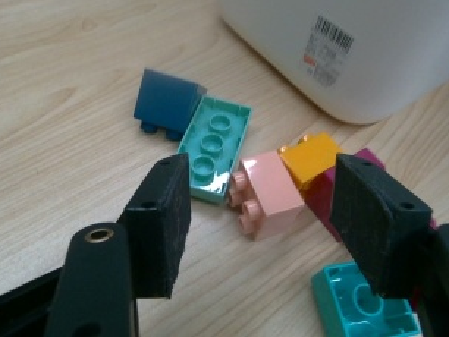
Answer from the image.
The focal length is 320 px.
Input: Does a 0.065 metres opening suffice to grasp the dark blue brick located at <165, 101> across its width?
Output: Yes.
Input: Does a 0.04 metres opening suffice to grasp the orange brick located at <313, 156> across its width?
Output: Yes.
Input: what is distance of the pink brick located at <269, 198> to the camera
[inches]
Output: It's about 5.6 inches away.
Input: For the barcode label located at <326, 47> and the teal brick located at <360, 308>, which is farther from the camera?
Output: The barcode label, I'd say.
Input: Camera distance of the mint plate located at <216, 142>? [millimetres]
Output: Somewhere near 185 millimetres.
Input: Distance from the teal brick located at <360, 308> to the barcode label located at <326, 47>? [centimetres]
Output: Approximately 13.2 centimetres.
